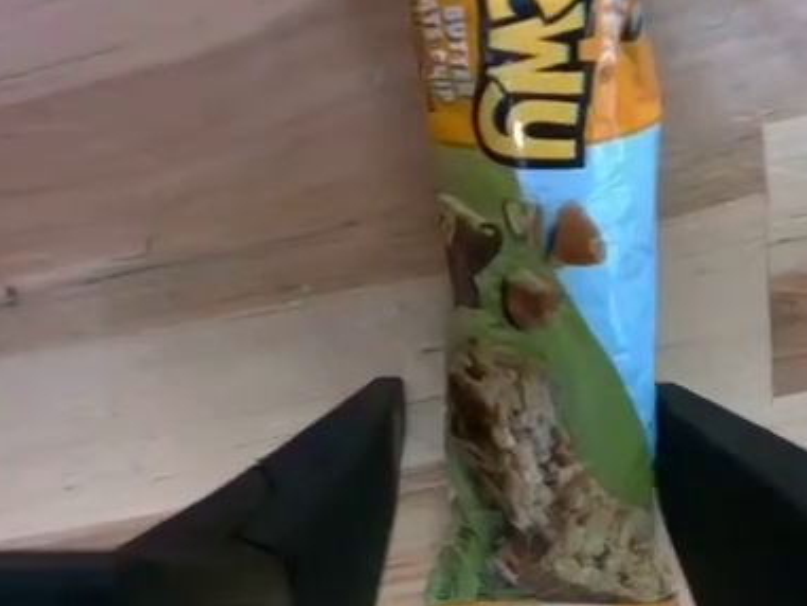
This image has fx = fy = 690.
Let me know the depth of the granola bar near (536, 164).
7.1 centimetres
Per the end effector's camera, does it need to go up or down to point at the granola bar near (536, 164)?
up
